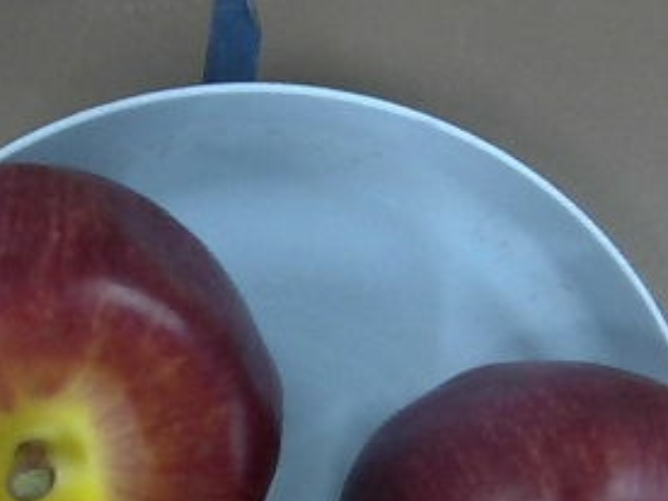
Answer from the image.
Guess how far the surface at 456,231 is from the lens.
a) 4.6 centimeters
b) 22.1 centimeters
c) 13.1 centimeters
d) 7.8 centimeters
b

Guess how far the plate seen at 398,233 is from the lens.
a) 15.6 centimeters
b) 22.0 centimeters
b

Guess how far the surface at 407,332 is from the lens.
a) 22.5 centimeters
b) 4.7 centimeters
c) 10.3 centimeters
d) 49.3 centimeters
a

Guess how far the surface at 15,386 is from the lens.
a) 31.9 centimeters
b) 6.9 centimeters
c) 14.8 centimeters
c

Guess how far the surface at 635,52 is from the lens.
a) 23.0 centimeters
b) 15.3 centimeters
a

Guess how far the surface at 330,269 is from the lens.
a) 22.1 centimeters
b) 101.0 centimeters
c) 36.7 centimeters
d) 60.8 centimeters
a

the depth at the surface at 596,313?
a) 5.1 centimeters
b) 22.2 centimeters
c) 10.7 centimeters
b

